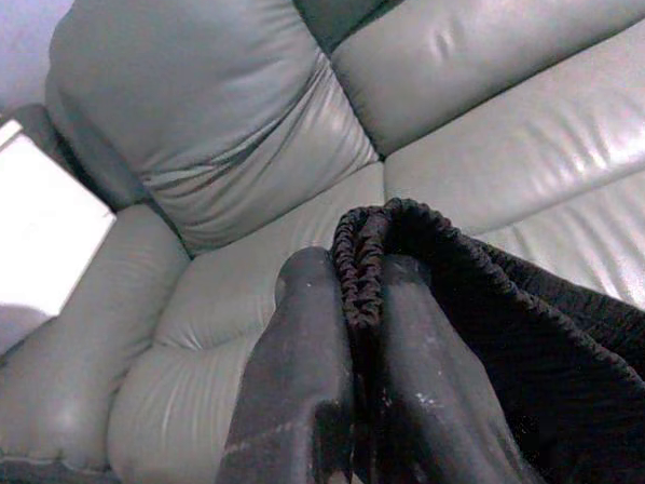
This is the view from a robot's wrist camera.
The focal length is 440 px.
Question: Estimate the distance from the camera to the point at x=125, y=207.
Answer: 0.955 metres.

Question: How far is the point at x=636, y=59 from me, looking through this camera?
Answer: 0.559 metres.

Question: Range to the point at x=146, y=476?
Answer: 0.607 metres.

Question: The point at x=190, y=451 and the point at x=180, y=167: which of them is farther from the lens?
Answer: The point at x=180, y=167.

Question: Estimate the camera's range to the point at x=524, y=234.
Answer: 0.482 metres.

